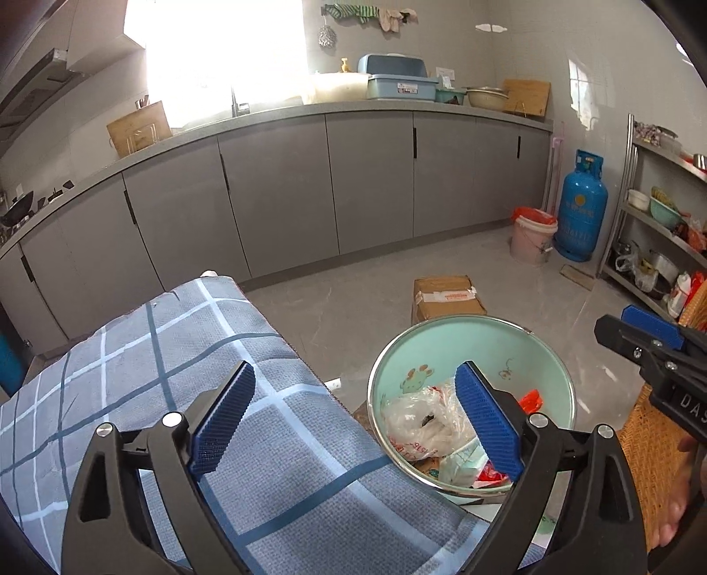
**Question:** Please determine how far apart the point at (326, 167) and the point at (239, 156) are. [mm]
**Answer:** Approximately 354 mm.

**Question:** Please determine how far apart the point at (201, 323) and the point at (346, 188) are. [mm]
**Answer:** Approximately 932 mm.

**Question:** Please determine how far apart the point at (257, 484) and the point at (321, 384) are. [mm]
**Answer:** Approximately 125 mm.

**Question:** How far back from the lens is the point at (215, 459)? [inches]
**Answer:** Approximately 2.6 in.

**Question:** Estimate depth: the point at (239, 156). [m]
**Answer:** Approximately 0.869 m.

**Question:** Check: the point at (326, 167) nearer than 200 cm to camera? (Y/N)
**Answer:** Y.

